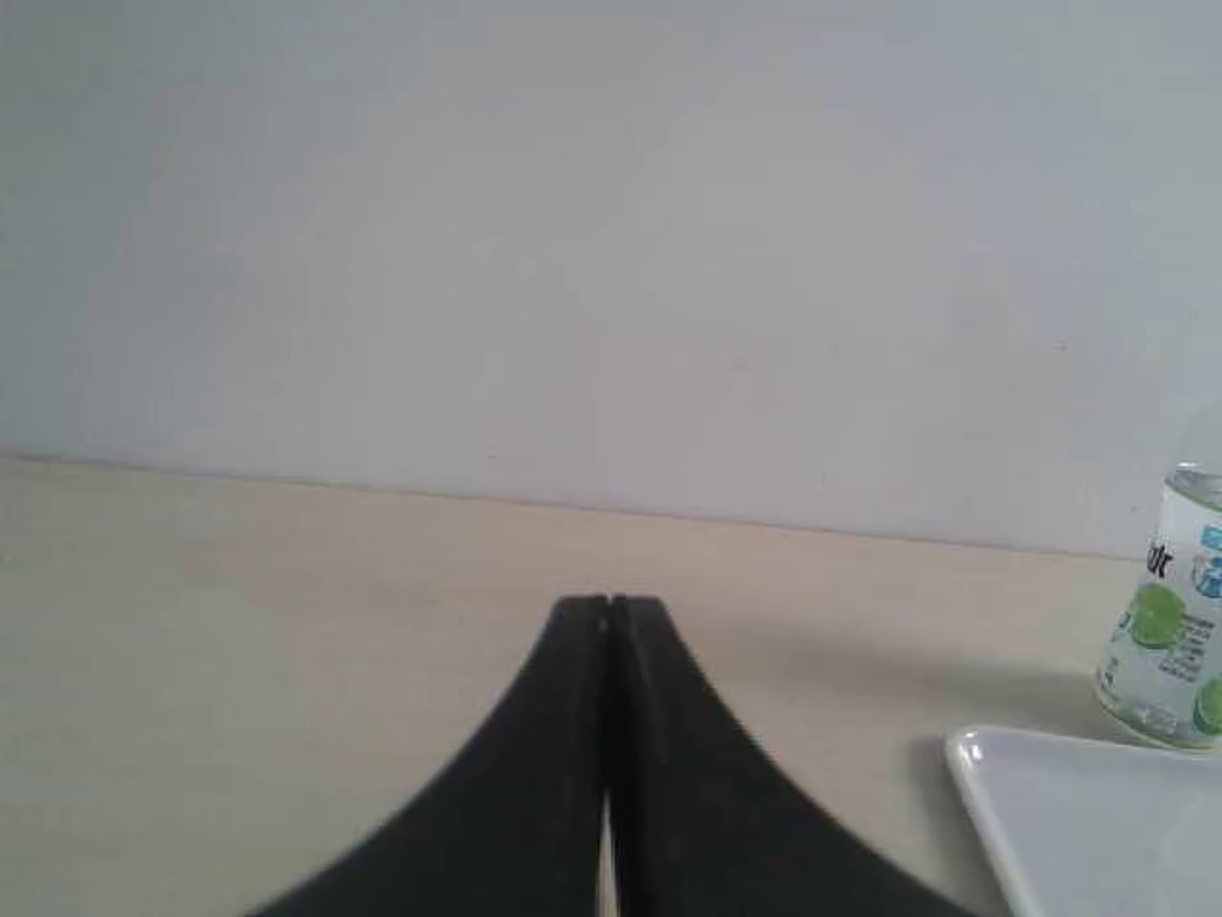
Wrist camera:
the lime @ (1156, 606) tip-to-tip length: 3.5 cm
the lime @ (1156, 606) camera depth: 51.8 cm
